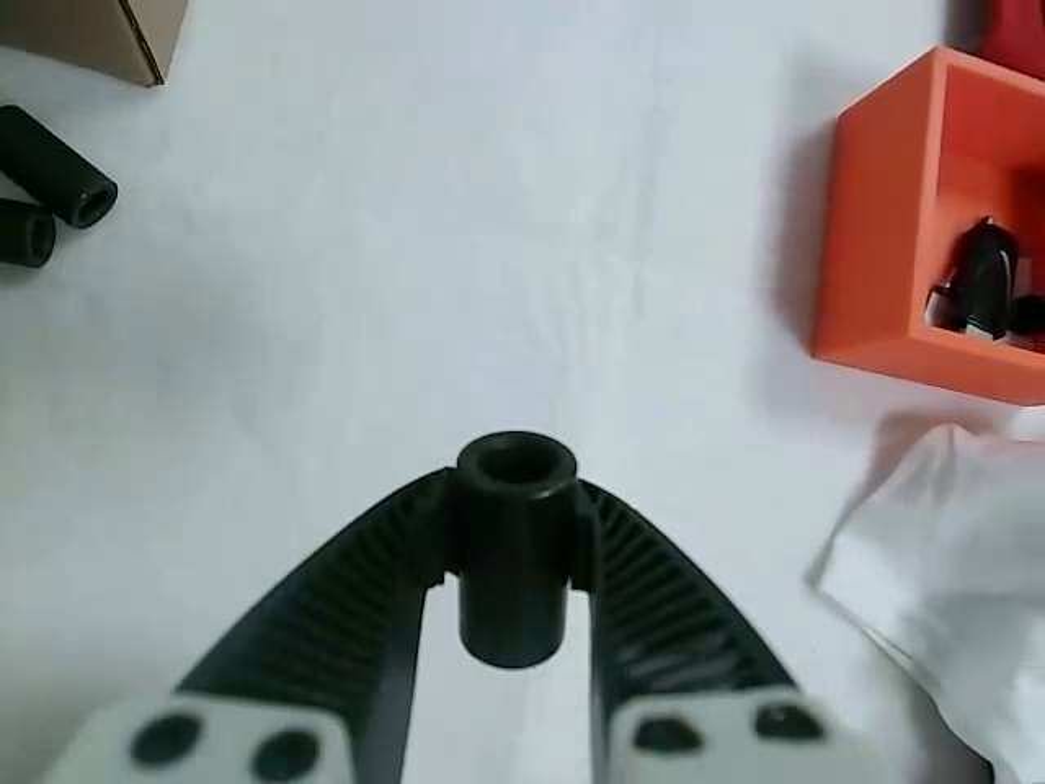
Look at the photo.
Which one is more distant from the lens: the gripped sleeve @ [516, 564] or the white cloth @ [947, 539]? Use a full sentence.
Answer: Comparing how far the gripped sleeve @ [516, 564] and the white cloth @ [947, 539] are from the camera, the farther is the white cloth.
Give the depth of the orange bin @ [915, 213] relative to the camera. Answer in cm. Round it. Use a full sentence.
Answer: From the lens, the orange bin @ [915, 213] is about 24cm away.
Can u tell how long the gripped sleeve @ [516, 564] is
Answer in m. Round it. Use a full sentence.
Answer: The physical length of the gripped sleeve @ [516, 564] comes to roughly 0.04m.
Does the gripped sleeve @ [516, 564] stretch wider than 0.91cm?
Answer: yes
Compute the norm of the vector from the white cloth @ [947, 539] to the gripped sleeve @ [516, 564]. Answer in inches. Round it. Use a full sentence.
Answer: The estimated distance from the gripped sleeve @ [516, 564] to the white cloth @ [947, 539] is 8in.
